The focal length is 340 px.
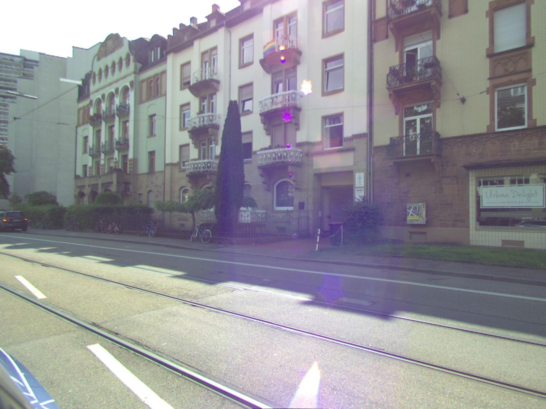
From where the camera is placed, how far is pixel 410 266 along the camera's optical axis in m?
10.3

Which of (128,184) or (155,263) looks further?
(128,184)

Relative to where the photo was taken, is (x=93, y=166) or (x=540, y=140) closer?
(x=540, y=140)

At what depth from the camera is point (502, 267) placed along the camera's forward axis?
9.71 m

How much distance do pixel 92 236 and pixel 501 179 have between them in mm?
24451

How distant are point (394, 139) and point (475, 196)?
4837 millimetres

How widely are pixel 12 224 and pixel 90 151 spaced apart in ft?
41.3

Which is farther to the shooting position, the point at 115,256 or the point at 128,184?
the point at 128,184

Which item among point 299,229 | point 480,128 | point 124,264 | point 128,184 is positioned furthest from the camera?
point 128,184

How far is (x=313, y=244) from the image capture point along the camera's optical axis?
16.8m

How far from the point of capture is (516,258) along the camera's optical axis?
10.1 meters

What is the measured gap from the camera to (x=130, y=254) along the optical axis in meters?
13.4

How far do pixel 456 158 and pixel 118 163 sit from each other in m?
32.2

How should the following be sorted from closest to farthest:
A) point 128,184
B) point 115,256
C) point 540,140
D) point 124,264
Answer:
point 124,264 → point 115,256 → point 540,140 → point 128,184

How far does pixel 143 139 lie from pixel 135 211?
28.7ft

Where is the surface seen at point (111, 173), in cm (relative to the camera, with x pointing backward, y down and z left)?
(-3610, -310, 1672)

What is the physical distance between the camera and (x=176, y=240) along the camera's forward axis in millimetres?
19369

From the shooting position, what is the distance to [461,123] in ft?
51.4

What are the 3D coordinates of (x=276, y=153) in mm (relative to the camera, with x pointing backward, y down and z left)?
(-21083, -3083, -272)

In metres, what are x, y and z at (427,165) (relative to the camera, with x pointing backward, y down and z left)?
(-16.64, -1.88, -7.71)

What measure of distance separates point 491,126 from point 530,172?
257 cm

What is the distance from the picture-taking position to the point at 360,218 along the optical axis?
1651 centimetres

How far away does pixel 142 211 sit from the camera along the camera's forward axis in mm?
29319
